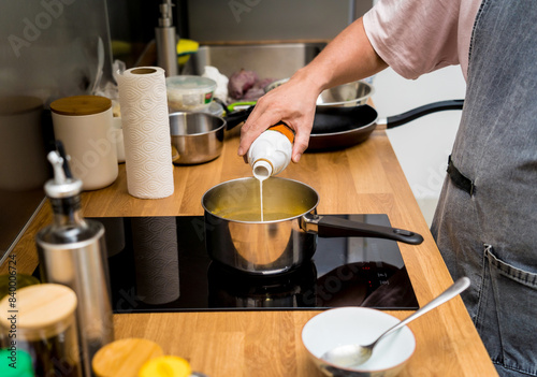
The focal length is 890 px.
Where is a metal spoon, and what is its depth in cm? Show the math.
Location: (366, 350)
Opposite edges: (332, 363), (469, 281)
Size in pixels = √((469 − 332)² + (363 − 281)²) = 160 px
Real size ≈ 19.2 cm
Depth = focal length × real size ÷ size in pixels = 890 × 19.2 ÷ 160 = 106.8 cm
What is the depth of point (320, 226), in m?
1.206
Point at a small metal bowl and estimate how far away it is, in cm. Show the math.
Location: (338, 93)
Opposite edges: (264, 89), (371, 95)
Size in pixels = √((371 − 264)² + (95 − 89)²) = 107 px
Real size ≈ 23.7 cm
Depth = focal length × real size ÷ size in pixels = 890 × 23.7 ÷ 107 = 197.1 cm
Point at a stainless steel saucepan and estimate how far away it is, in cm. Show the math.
Location: (277, 227)
Opposite edges: (206, 222), (421, 237)
Size in pixels = √((421 − 206)² + (237 − 222)²) = 216 px
Real size ≈ 29.6 cm
Depth = focal length × real size ÷ size in pixels = 890 × 29.6 ÷ 216 = 122.0 cm
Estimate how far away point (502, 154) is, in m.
1.305
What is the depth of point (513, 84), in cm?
128.6
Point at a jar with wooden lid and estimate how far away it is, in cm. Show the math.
Location: (87, 138)
Opposite edges: (73, 96), (103, 187)
Size in pixels = √((103 − 73)² + (187 − 96)²) = 96 px
Real size ≈ 15.7 cm
Depth = focal length × real size ÷ size in pixels = 890 × 15.7 ÷ 96 = 145.6 cm
